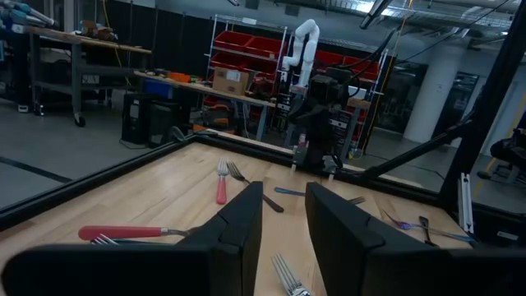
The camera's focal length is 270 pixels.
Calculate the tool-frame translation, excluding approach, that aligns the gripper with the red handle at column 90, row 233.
left: 22.8 centimeters and down: 15.4 centimeters
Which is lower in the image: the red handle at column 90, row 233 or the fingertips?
the red handle at column 90, row 233
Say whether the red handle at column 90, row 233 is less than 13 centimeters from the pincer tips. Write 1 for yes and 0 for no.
0
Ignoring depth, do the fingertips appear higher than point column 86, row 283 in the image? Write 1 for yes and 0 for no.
1
